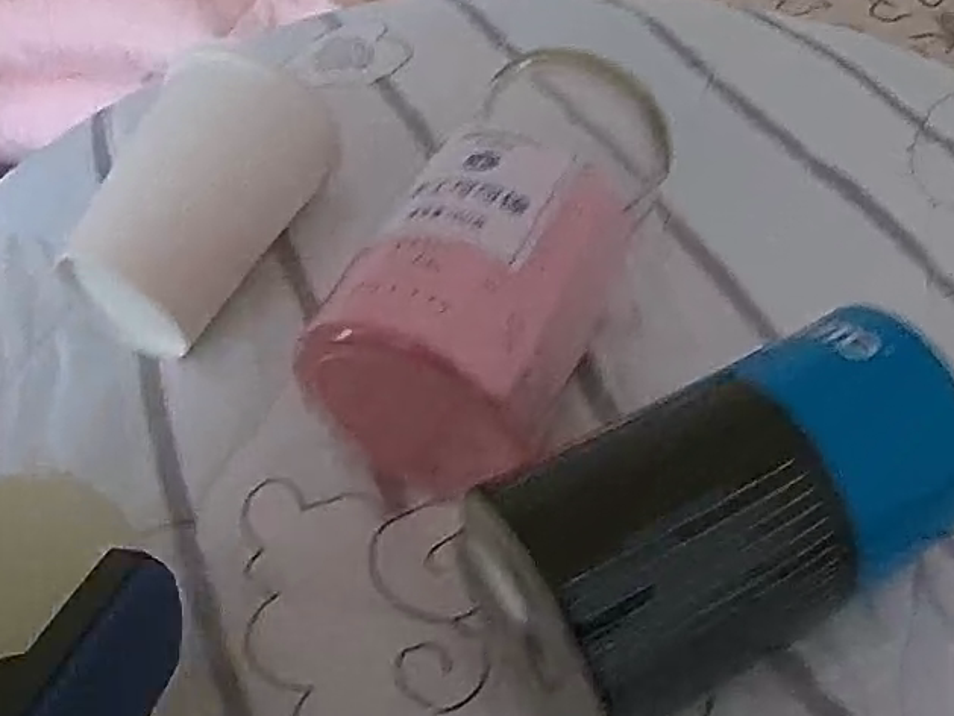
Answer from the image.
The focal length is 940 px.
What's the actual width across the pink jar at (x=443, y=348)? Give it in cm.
Around 6 cm.
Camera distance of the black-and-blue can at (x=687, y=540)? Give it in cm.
Around 17 cm.
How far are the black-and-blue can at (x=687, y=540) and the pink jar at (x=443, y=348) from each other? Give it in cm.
Around 7 cm.
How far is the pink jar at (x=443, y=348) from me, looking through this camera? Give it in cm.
Around 21 cm.
